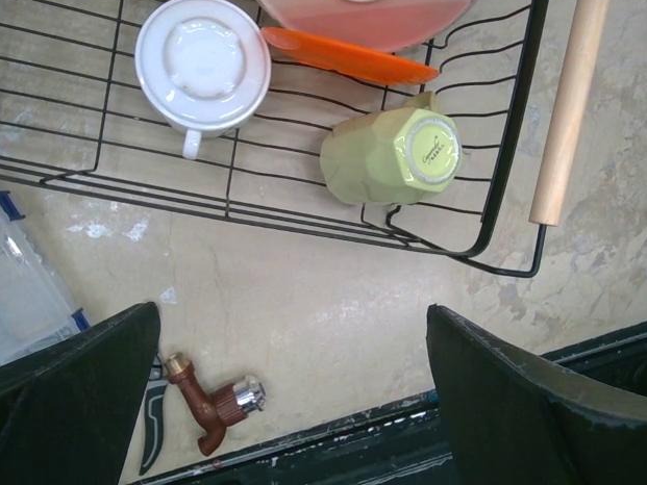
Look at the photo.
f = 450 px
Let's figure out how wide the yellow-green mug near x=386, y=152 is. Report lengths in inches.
About 2.9 in across.
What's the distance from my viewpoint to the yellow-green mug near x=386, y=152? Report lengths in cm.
Roughly 32.7 cm.
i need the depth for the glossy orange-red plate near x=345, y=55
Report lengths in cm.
Close to 32.3 cm.
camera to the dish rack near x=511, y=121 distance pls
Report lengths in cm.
33.1 cm or so.
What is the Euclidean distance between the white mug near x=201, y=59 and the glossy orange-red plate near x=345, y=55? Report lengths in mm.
That's roughly 113 mm.
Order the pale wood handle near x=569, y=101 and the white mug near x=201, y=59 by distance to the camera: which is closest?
Closer: the pale wood handle
